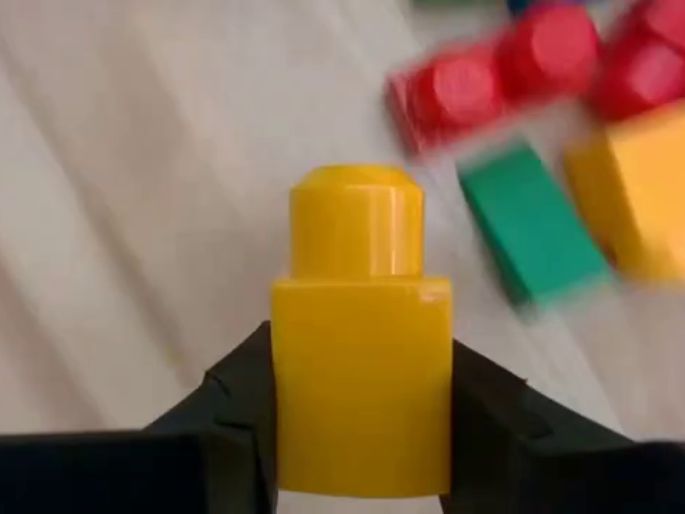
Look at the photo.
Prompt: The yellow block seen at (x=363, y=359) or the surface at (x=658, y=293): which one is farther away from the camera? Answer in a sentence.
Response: From the camera's viewpoint, the farther of the yellow block seen at (x=363, y=359) and the surface at (x=658, y=293) is the surface at (x=658, y=293).

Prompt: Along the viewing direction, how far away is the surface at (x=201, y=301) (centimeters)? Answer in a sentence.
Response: In this image, the depth of the surface at (x=201, y=301) is roughly 18.4cm.

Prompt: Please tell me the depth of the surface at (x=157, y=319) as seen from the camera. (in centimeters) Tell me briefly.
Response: From the lens, the surface at (x=157, y=319) is about 18.4cm away.

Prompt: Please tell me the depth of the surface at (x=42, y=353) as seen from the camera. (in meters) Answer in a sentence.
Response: Relative to the camera, the surface at (x=42, y=353) sits at a depth of 0.184m.

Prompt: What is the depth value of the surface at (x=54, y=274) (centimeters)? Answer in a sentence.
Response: The range from the camera to the surface at (x=54, y=274) is 18.1cm.

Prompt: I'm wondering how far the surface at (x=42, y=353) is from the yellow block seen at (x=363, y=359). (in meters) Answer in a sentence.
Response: The actual distance between the yellow block seen at (x=363, y=359) and the surface at (x=42, y=353) is close to 0.169m.

